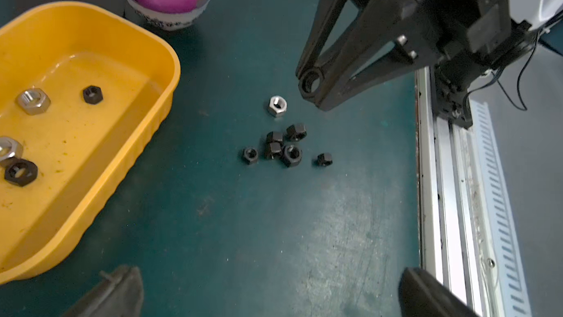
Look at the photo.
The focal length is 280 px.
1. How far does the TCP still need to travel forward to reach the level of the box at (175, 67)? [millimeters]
around 221mm
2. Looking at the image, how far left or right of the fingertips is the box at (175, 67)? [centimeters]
9.9cm to the left
